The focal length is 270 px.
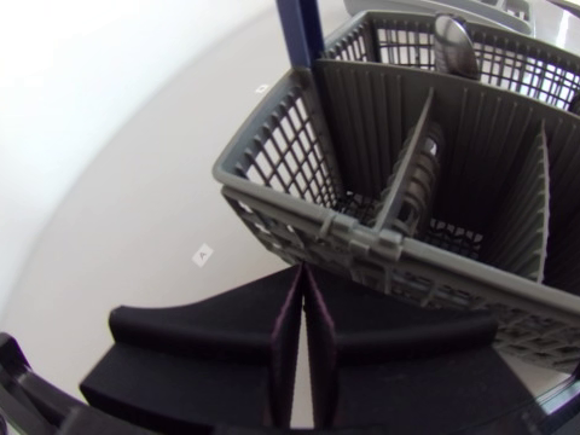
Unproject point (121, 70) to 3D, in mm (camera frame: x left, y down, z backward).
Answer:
(323, -267, -389)

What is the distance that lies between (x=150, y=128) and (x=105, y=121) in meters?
0.134

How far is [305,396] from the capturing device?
0.479 ft

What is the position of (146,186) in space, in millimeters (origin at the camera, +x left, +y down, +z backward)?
(177, -35, -304)

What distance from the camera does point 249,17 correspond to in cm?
54.1

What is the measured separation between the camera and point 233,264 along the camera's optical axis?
0.212m

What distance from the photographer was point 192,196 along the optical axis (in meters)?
0.266

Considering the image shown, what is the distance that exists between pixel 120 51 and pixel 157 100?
0.432 ft

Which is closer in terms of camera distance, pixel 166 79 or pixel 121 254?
pixel 121 254

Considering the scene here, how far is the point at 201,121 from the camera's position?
340 millimetres

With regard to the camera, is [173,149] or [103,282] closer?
[103,282]

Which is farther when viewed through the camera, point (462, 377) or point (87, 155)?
point (87, 155)

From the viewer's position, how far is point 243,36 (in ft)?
1.603

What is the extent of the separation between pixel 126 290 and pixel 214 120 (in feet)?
0.758

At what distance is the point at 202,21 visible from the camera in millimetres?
461

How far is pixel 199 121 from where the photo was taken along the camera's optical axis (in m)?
0.341

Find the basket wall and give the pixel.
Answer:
(326,224)

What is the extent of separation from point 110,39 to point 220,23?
0.856 ft
